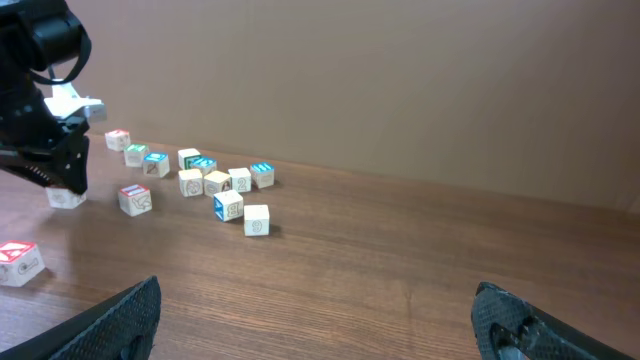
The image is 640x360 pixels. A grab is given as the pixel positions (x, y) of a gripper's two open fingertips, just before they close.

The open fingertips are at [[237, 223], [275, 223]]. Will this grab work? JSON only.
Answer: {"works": true}

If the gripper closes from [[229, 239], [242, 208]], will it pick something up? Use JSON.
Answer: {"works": false, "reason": "slips"}

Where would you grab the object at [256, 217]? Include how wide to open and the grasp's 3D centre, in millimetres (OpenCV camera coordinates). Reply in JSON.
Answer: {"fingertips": [[236, 225], [276, 225]], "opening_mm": 50, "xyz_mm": [-79, 61, 425]}

